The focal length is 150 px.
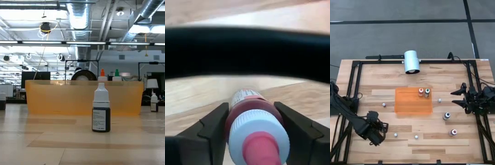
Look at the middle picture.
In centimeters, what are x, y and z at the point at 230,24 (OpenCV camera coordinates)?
(-2.1, -6.9, 17.6)

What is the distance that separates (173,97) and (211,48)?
7.8 cm

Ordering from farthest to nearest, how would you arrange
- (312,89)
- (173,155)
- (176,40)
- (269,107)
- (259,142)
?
1. (312,89)
2. (176,40)
3. (269,107)
4. (259,142)
5. (173,155)

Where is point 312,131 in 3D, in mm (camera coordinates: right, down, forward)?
(28, 21, 65)

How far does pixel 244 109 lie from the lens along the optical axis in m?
0.084

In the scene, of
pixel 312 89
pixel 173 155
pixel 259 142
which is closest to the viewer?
pixel 173 155

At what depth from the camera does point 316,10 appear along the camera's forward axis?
0.587 ft

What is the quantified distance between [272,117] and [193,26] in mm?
151

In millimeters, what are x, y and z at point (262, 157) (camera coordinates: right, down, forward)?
(6, 28, 55)

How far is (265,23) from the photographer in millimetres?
178

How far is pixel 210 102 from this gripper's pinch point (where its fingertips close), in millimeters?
90

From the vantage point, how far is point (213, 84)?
0.182 m

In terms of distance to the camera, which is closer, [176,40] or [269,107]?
[269,107]

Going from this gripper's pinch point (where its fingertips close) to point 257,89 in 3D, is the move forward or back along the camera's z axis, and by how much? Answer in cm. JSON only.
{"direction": "forward", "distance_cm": 7.6}

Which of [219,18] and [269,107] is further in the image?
[219,18]

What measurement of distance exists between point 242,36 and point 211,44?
0.038m

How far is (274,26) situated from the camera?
7.04 inches

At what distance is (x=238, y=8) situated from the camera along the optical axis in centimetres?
17.5

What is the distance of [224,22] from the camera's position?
0.176 meters

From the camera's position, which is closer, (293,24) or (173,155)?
(173,155)

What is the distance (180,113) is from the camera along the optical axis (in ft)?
0.602

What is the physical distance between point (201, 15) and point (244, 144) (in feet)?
0.531

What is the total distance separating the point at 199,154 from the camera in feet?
0.161

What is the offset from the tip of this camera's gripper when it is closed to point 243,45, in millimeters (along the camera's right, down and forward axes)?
(-9, -63, 63)

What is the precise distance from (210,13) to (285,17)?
3.49 inches

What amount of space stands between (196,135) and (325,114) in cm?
17.9

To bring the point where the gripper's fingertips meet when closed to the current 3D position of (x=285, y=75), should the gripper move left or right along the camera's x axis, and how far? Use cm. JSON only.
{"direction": "right", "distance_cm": 4.2}
